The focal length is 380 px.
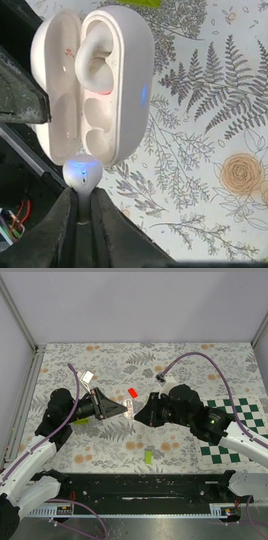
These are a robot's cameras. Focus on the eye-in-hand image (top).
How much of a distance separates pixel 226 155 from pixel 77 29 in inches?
10.82

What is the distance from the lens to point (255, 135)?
0.375m

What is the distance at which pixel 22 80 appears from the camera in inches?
5.52

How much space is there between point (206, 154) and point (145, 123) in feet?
0.807

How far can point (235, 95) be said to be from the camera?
1.280ft

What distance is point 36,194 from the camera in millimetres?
513

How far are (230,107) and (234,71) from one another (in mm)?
36

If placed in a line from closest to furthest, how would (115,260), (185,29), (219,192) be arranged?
(115,260), (219,192), (185,29)

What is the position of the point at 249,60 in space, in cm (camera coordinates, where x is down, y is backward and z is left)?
(-7.1, -38.8, -11.0)

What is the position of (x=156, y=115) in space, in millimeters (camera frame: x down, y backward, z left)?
(-21, -435, -24)

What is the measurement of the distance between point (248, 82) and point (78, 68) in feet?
0.911

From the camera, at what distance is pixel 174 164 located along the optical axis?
41.6 centimetres

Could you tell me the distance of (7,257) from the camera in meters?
0.077

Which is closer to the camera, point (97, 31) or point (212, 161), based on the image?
point (97, 31)

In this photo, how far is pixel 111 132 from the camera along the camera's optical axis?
15.3 cm

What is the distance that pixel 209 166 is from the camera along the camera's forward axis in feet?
1.292

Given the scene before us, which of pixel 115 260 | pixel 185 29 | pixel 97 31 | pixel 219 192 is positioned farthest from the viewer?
pixel 185 29

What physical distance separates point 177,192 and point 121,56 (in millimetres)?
291

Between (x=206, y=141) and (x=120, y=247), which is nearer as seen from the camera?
(x=120, y=247)

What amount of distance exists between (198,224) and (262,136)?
0.107 m

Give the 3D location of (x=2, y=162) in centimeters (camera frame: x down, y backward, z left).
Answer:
(4.3, -55.3, 20.0)

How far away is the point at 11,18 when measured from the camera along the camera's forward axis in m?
0.166

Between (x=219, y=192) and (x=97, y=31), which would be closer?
(x=97, y=31)
